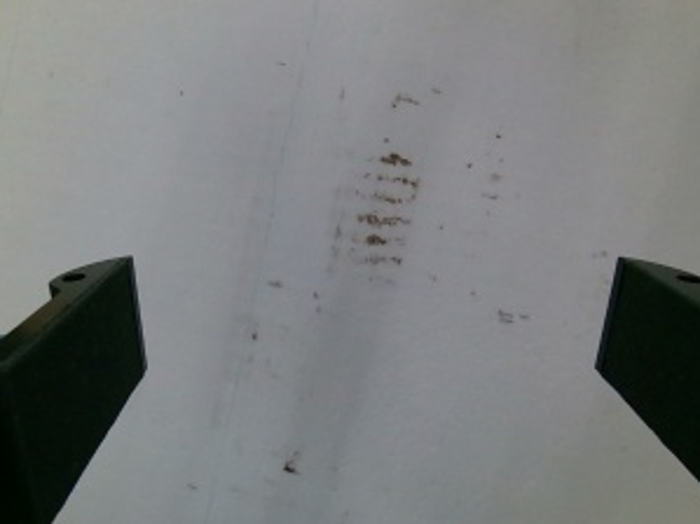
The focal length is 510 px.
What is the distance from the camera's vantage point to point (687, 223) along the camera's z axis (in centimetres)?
26.9

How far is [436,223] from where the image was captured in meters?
0.28

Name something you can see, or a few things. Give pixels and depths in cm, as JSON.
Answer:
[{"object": "dark smudges", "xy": [378, 221], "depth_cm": 27.8}]

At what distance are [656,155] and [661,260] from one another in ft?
0.18

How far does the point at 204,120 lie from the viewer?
0.29 m

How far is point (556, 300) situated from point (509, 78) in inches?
4.77

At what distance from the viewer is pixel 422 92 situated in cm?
27.9

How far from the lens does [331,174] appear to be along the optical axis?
0.28 metres

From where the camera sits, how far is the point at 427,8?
0.920 feet

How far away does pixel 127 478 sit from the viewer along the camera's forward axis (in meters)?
0.28

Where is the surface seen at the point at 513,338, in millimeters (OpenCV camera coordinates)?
(86, 40, 272)

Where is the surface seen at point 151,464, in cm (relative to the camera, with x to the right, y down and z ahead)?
(-11.4, 11.6, 28.2)

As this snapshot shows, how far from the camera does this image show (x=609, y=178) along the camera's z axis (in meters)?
0.27

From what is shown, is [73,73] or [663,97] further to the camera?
[73,73]

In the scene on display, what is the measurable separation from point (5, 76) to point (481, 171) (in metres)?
0.29

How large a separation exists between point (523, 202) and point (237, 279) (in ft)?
0.53

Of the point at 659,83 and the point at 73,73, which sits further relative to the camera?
the point at 73,73
